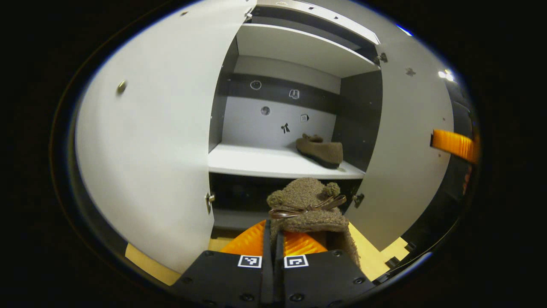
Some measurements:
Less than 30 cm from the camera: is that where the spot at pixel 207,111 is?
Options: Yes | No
Yes
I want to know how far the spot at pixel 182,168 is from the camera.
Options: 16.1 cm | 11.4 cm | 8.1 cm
16.1 cm
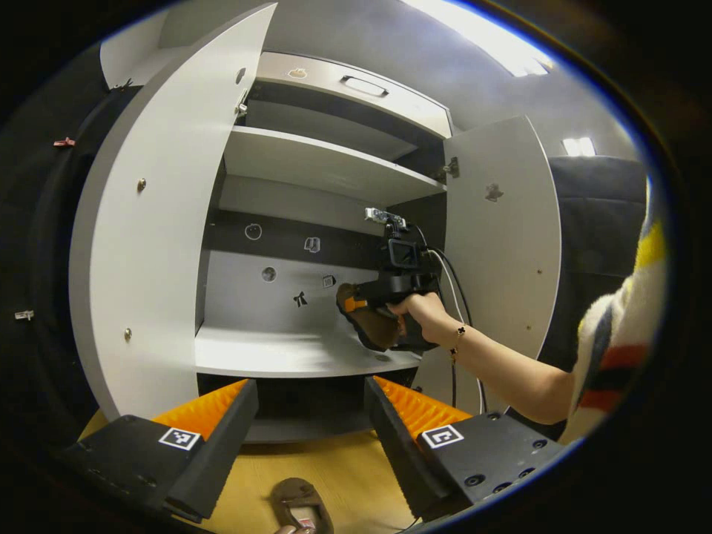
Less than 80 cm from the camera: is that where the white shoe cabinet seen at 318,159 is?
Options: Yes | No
Yes
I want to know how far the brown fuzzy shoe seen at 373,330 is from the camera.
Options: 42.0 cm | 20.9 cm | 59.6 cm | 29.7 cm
42.0 cm
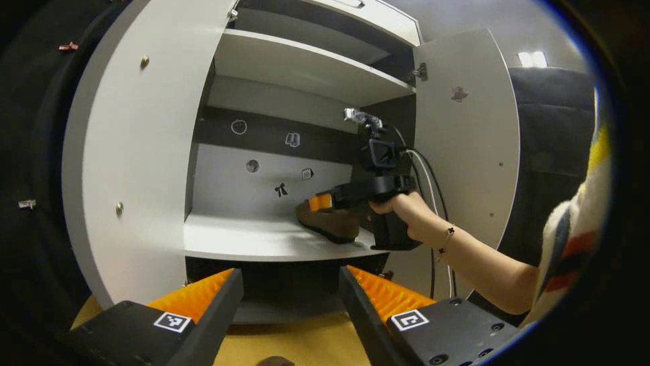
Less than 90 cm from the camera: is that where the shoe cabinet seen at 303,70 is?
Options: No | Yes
Yes
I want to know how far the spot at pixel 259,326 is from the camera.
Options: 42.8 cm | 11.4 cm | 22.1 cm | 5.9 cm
42.8 cm
